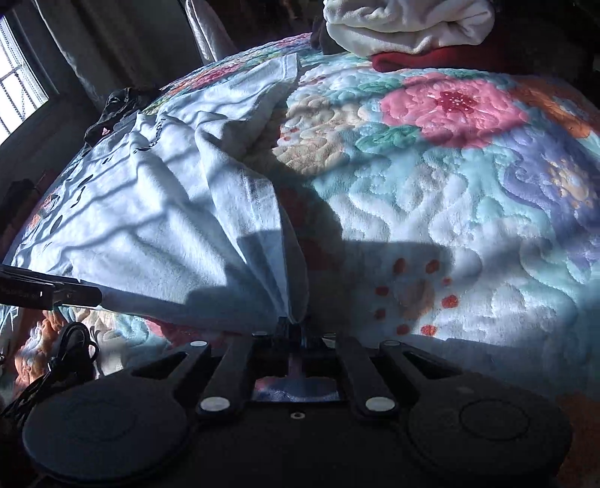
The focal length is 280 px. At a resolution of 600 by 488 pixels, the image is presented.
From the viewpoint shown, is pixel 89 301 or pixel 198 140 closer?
pixel 89 301

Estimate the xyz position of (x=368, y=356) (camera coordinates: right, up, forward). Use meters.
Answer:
(0.022, -0.029, 0.080)

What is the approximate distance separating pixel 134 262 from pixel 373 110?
0.274 metres

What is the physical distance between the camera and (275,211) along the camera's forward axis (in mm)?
157

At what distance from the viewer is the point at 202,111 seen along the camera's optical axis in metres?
0.362

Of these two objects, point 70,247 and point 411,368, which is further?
point 70,247

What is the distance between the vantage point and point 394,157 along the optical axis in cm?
20.1

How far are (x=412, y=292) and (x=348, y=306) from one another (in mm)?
38

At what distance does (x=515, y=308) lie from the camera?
11.3 centimetres

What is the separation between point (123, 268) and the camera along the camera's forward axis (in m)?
0.214

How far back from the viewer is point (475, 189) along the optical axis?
0.160 metres

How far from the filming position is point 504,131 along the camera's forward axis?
178 millimetres

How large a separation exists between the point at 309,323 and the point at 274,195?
7.8 cm

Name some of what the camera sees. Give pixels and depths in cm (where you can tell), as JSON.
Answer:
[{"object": "red cloth", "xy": [412, 62], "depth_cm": 28.3}, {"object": "white cloth", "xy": [405, 26]}]

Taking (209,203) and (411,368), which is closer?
(411,368)

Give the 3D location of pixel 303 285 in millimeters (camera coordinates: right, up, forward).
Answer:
(4, -12, 142)

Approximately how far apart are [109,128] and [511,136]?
1025mm

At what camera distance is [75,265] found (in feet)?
0.806
